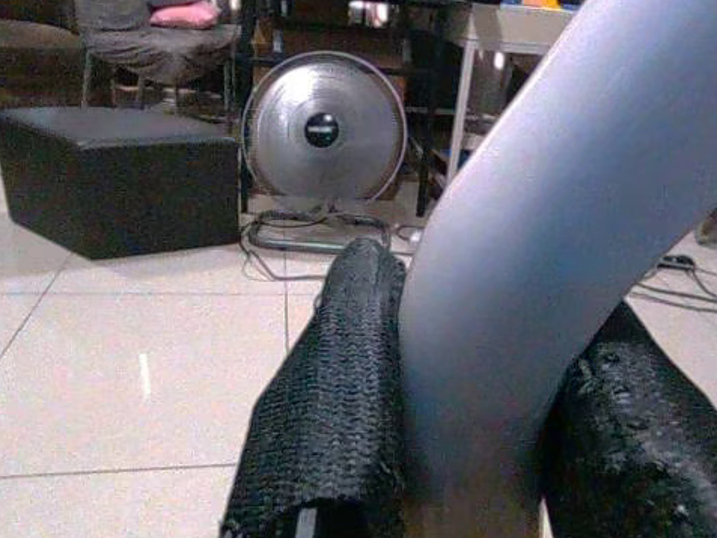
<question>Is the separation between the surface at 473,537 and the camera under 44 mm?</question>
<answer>no</answer>
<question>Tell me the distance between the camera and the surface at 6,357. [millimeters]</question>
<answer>about 1108 mm</answer>
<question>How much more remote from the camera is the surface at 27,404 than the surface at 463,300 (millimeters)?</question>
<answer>about 950 mm</answer>
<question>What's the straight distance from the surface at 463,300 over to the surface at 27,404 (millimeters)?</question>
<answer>about 1107 mm</answer>
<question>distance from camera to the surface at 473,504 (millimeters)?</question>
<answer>about 73 mm</answer>
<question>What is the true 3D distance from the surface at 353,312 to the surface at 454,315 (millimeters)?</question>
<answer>about 11 mm</answer>
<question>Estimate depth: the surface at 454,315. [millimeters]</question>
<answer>about 64 mm</answer>
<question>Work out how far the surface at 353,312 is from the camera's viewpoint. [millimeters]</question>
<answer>about 67 mm</answer>
